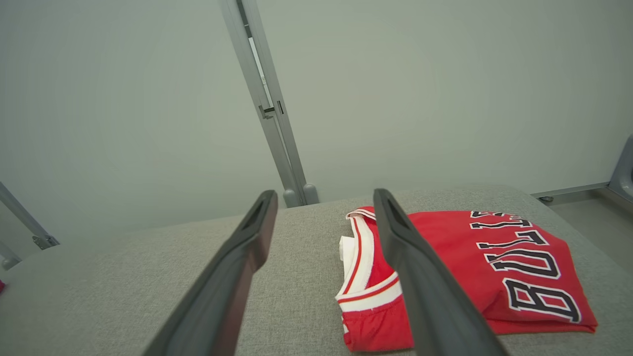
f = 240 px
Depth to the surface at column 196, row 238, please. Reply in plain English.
39.6 cm, roughly.
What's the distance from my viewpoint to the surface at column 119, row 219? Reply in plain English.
73.3 cm from the camera.
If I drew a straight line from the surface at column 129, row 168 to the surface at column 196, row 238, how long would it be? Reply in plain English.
About 42.1 cm, straight-line.
